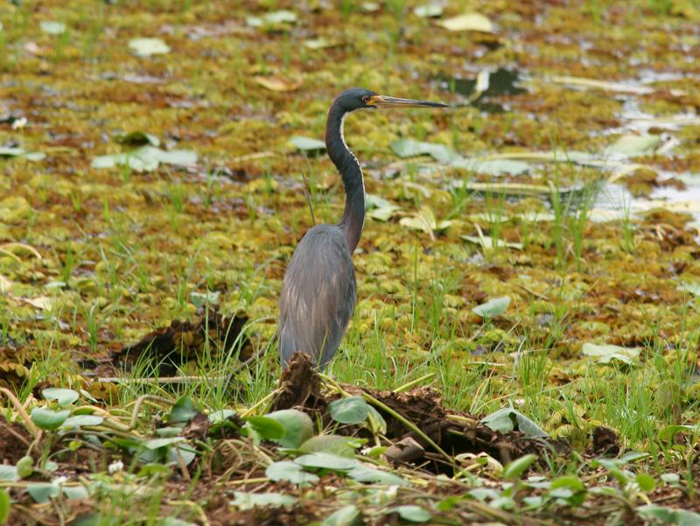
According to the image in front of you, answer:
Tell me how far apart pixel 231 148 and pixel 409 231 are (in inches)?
97.5

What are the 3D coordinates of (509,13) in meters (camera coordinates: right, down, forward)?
(1.56, -2.44, 22.94)

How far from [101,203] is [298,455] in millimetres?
7890

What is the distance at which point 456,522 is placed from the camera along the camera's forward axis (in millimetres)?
6059

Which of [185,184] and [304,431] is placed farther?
[185,184]

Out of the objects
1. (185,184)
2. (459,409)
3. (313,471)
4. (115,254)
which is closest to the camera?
(313,471)

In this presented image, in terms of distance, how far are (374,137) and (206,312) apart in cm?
707

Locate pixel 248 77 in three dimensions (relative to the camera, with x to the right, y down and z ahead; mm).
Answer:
(-836, -1522, 19219)

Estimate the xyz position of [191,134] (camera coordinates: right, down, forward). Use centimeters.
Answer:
(-116, -94, 1709)

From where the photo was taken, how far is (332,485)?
6.68m

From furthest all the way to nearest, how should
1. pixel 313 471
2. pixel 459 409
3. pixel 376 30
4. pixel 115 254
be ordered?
1. pixel 376 30
2. pixel 115 254
3. pixel 459 409
4. pixel 313 471

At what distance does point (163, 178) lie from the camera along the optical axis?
15758 mm

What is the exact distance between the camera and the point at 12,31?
20.0 metres

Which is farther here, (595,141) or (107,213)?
(595,141)

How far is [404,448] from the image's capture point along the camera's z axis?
7.45m

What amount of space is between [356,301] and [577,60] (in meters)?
9.79

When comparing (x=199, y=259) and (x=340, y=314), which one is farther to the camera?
(x=199, y=259)

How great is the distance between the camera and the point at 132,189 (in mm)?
15227

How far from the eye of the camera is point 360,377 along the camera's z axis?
10039 millimetres

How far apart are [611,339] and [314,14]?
10685mm

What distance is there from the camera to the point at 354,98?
476 inches

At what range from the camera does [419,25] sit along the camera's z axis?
2212 centimetres

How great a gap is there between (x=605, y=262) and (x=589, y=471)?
6037 millimetres
